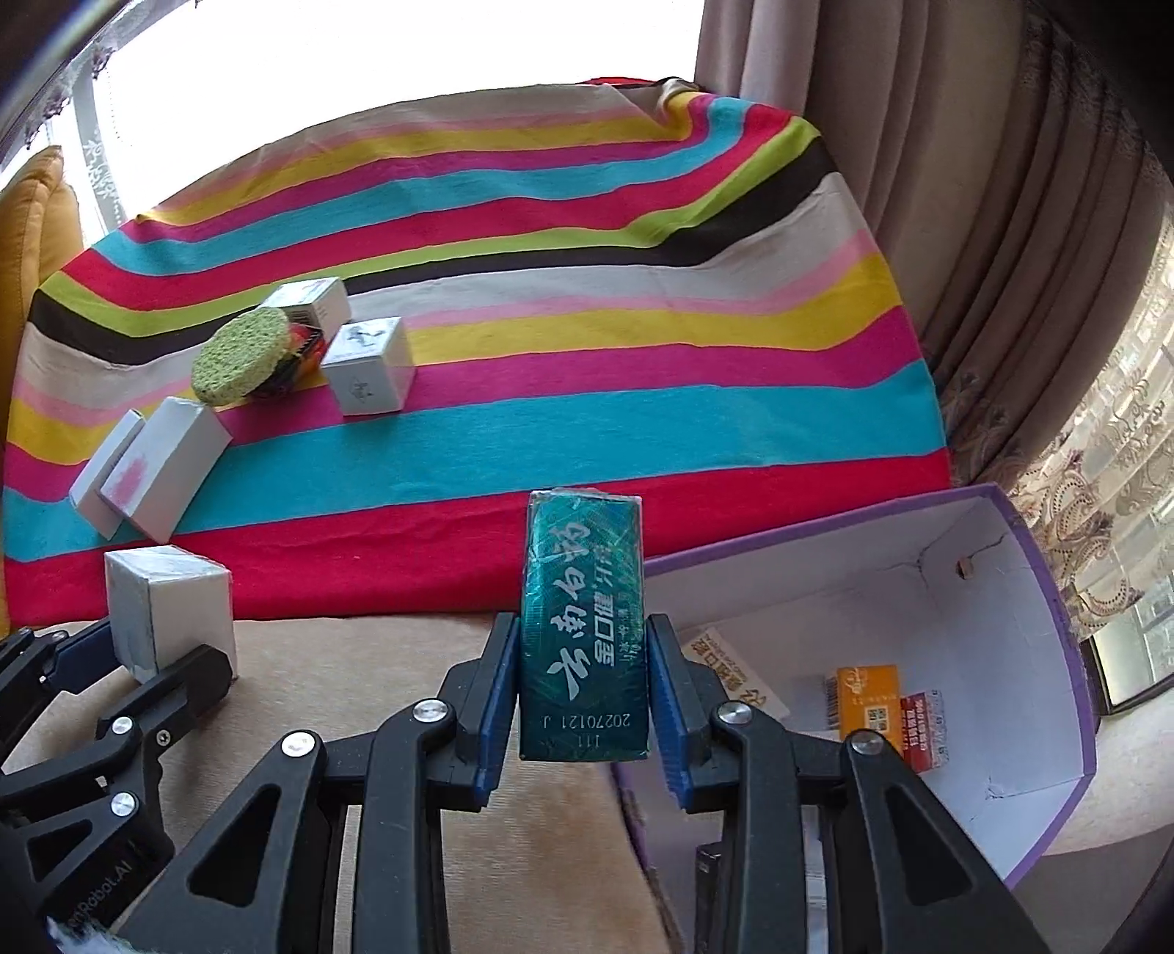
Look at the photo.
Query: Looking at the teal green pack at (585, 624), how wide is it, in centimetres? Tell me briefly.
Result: About 2.9 cm.
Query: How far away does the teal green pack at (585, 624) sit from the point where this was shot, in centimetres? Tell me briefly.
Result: 10.1 cm, roughly.
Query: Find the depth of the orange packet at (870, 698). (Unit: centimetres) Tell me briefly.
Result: 22.3 cm, roughly.
